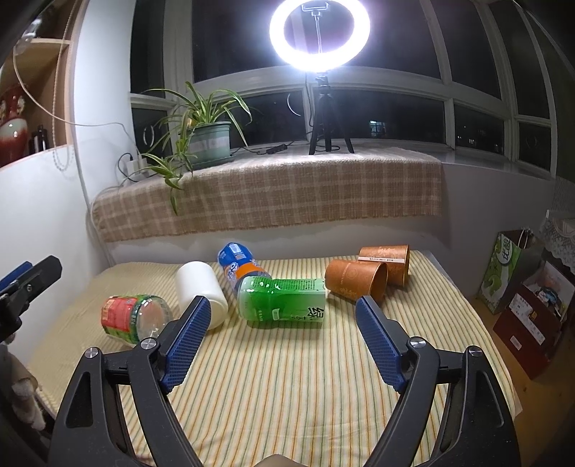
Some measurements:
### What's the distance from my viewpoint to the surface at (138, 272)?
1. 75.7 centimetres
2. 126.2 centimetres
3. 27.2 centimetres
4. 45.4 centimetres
4. 45.4 centimetres

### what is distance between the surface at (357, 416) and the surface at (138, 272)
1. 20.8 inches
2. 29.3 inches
1. 20.8 inches

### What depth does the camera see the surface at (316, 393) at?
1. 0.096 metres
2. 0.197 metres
2. 0.197 metres

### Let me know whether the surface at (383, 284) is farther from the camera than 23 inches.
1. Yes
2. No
2. No

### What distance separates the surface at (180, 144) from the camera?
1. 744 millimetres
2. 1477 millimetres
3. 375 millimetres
3. 375 millimetres

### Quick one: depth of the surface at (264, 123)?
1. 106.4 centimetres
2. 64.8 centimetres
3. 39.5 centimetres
1. 106.4 centimetres

